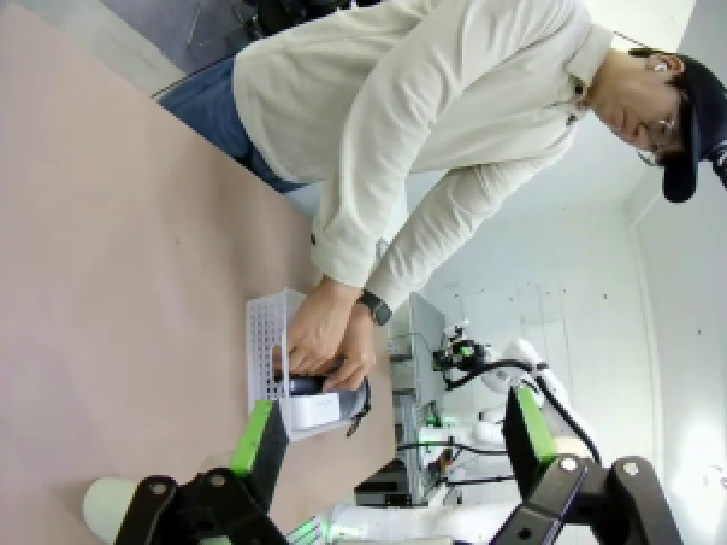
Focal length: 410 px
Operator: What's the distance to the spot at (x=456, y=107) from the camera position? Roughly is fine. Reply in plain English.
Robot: About 58 cm from the camera.
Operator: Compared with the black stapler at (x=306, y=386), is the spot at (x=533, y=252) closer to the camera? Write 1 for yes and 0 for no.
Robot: 0
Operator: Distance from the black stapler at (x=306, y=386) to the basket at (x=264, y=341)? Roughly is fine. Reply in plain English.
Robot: I'd say 11 cm.
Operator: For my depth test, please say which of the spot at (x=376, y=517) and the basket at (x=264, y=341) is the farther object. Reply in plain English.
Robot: The spot at (x=376, y=517) is deeper.
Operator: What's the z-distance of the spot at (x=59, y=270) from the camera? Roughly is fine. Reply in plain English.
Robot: The spot at (x=59, y=270) sits about 31 cm away.
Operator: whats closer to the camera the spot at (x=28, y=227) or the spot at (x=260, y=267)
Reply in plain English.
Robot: That's the spot at (x=28, y=227).
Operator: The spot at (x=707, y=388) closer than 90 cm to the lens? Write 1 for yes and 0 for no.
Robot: 0
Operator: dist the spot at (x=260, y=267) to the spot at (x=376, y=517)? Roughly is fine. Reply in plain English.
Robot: I'd say 75 cm.
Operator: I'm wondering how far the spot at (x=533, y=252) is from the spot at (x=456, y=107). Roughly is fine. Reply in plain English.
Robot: About 310 cm, straight-line.
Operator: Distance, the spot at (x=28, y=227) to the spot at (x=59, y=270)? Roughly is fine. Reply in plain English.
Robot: My estimate is 5 cm.
